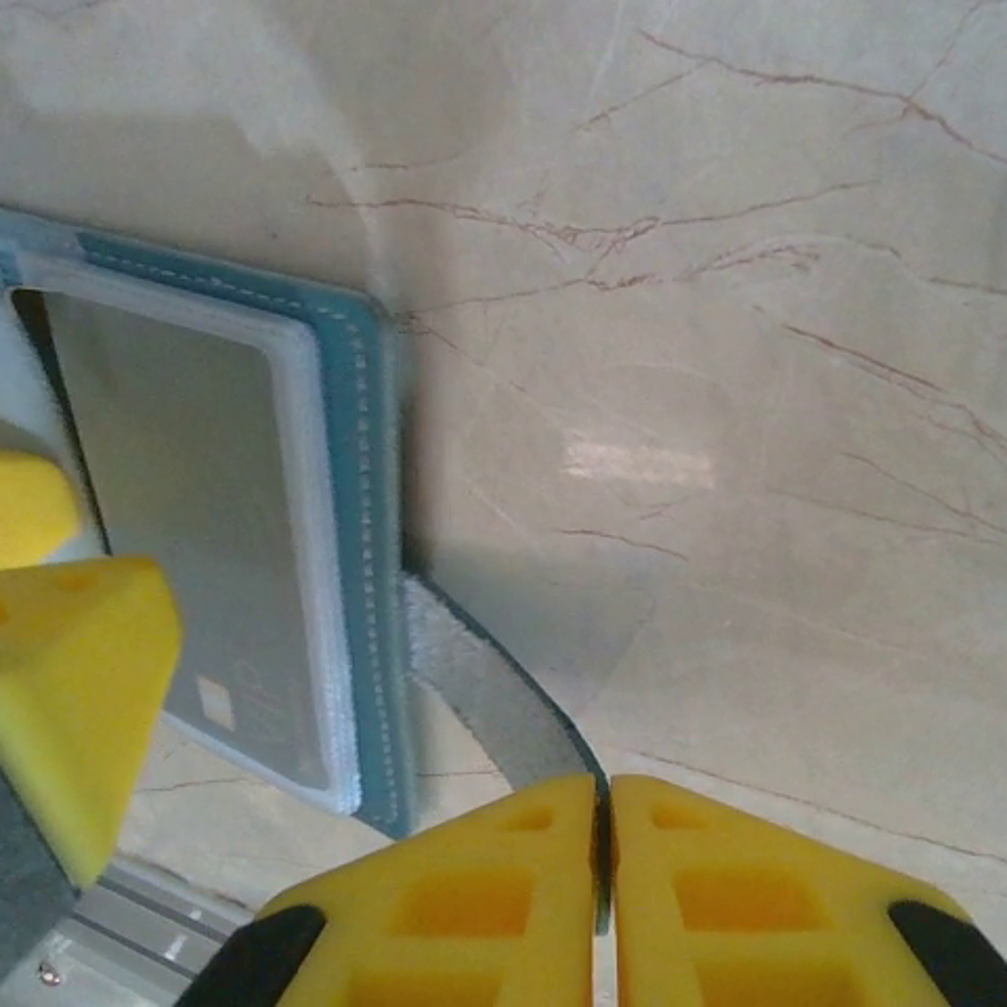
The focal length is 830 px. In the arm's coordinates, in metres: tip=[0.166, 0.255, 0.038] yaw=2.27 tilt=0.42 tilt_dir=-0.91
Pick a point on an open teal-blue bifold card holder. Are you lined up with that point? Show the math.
Open teal-blue bifold card holder: at (374, 483)
Where the gripper would land: (688, 668)
Gap right in the image ≈ -0.045 m
Gap up in the image ≈ 0.025 m
Image right, in the arm's axes = (cos(yaw), sin(yaw)) = (cos(2.27), sin(2.27)) = (-0.644, 0.765)
Image up, in the arm's axes = (-sin(yaw), cos(yaw)) = (-0.765, -0.644)
Move = gap right * image right + gap up * image up = -0.045 * (-0.644, 0.765) + 0.025 * (-0.765, -0.644) = (0.010, -0.051) m
New position = tip + move = (0.166, 0.255) + (0.010, -0.051) = (0.176, 0.204) m
Distance to move = sqrt(0.010^2 + (-0.051)^2) = 0.052 m
Lined up (within 0.02 m)? 0.052 >= 0.02, so no
